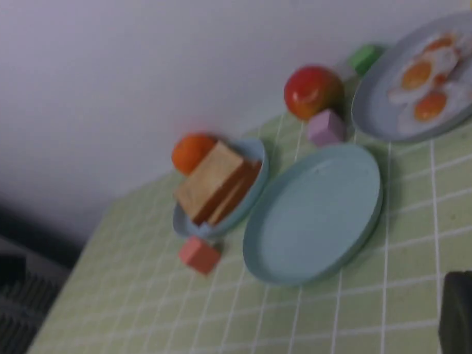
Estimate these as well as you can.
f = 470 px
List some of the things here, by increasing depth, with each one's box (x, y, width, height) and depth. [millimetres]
1. fried egg: [387, 45, 73, 59]; 508 mm
2. light blue plate: [243, 144, 140, 141]; 519 mm
3. fried egg: [423, 32, 35, 21]; 531 mm
4. pink cube: [307, 110, 39, 37]; 549 mm
5. red apple: [284, 65, 60, 56]; 572 mm
6. pink cube: [178, 236, 43, 39]; 578 mm
7. green cube: [348, 45, 34, 31]; 585 mm
8. bread slice: [207, 161, 55, 65]; 635 mm
9. bread slice: [174, 141, 74, 84]; 659 mm
10. light blue plate: [172, 139, 97, 100]; 689 mm
11. orange fruit: [171, 133, 46, 43]; 759 mm

